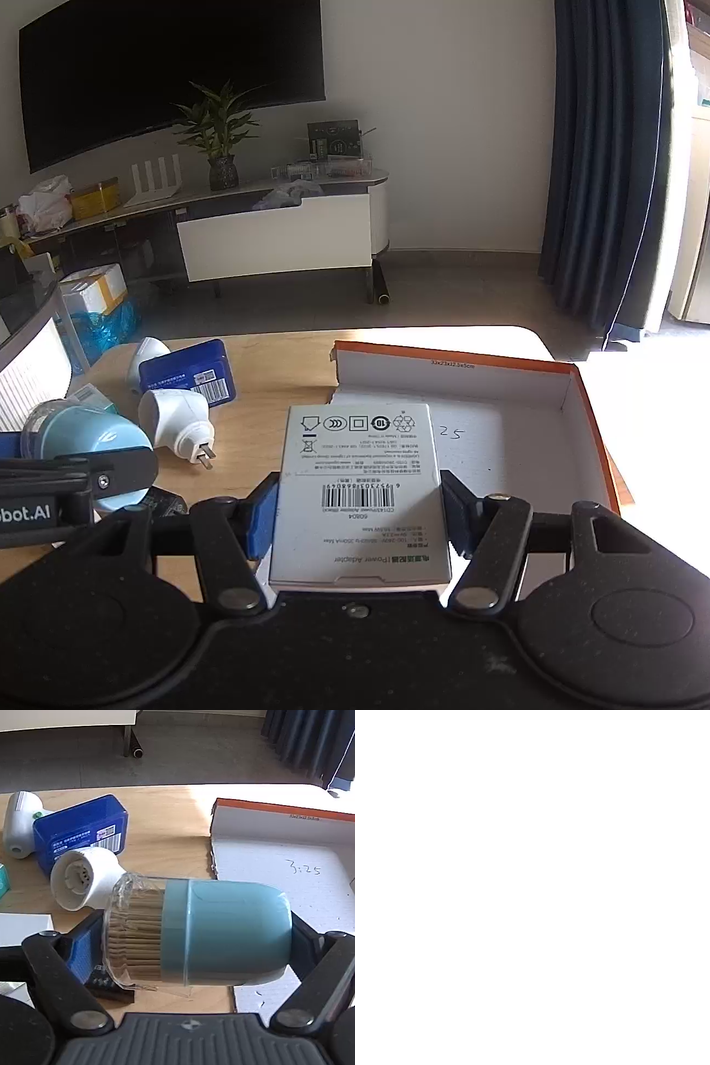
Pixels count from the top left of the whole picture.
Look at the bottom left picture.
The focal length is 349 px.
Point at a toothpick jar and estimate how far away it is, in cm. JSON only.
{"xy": [202, 931], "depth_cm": 11.1}
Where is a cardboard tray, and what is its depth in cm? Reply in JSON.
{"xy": [293, 840], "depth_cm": 41.7}
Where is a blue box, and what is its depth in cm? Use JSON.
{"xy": [81, 835], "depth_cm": 30.8}
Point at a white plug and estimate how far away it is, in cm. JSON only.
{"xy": [85, 880], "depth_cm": 27.7}
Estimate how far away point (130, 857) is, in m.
0.36
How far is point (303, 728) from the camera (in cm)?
143.1
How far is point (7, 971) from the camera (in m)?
0.08
